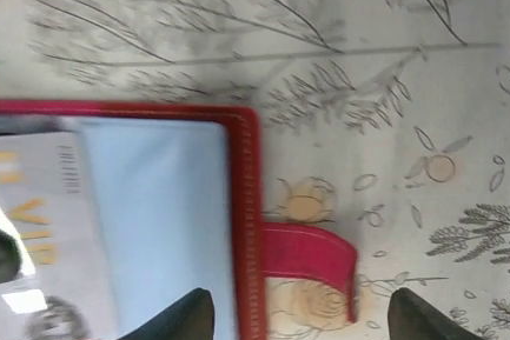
**Question:** How big is the sideways gap from the hand to the pale VIP card, and which way (centimeters)? No need to be exact.
**Answer:** 11 cm left.

**Question:** i need the depth for the pale VIP card
(Unit: centimeters) No need to be exact.
**Answer:** 19 cm.

